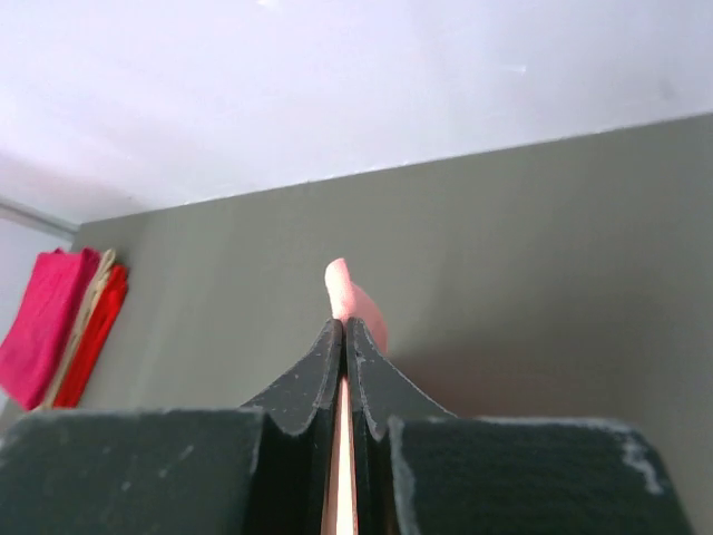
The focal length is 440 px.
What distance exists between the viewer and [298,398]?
0.084 metres

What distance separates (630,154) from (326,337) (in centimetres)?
22.3

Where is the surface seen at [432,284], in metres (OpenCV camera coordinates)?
(0.052, 0.009, 0.297)

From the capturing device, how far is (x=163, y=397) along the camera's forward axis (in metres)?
0.446

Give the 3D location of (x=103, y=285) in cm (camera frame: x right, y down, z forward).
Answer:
(-33.7, 2.0, 57.6)

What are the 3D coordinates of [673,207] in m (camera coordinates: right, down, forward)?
(0.165, -0.033, 0.224)

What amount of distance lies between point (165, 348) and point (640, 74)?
0.475 meters

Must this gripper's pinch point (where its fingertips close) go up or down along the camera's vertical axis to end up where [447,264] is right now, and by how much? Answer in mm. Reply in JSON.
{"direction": "up", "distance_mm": 25}

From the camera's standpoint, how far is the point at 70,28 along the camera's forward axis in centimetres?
28.0

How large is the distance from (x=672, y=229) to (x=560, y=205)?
0.059m

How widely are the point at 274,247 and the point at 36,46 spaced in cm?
23.2

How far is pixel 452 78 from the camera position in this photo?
251 mm

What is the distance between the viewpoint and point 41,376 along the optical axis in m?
0.531

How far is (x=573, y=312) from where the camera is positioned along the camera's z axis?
23.6 centimetres

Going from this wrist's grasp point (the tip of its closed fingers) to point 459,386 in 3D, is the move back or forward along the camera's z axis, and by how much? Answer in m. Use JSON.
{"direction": "forward", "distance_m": 0.112}

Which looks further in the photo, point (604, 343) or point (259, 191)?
point (259, 191)

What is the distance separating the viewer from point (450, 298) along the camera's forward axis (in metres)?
0.285

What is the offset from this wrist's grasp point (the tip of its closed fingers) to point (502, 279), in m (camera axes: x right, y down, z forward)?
(0.094, -0.015, 0.118)

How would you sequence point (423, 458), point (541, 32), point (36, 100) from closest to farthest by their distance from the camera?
point (423, 458), point (541, 32), point (36, 100)

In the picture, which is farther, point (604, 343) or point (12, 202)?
point (12, 202)

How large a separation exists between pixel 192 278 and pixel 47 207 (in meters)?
0.457

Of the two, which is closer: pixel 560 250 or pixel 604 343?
pixel 604 343

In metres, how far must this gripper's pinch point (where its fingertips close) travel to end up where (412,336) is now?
0.151

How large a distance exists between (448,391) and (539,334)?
63mm

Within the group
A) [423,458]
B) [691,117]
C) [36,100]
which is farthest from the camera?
[36,100]

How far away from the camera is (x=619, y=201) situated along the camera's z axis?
24.2 centimetres

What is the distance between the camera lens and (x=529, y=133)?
0.922 feet
